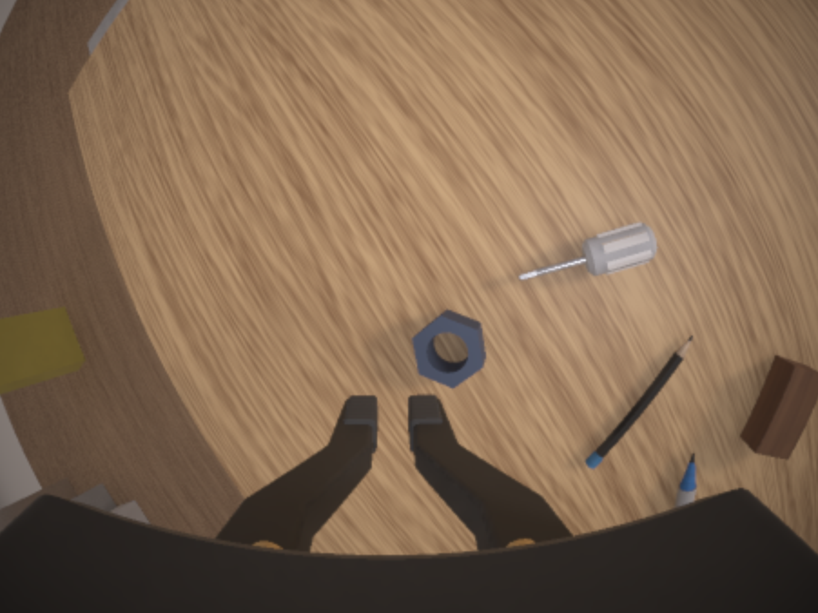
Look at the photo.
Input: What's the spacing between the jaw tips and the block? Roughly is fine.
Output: around 10in
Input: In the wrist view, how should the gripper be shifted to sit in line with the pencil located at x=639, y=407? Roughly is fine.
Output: 6in to the right, then 2in down
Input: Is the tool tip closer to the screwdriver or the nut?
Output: the nut
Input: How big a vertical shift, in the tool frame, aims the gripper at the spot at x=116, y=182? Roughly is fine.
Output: 4in up
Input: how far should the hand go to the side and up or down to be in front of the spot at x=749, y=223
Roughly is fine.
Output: 9in to the right, then 3in up
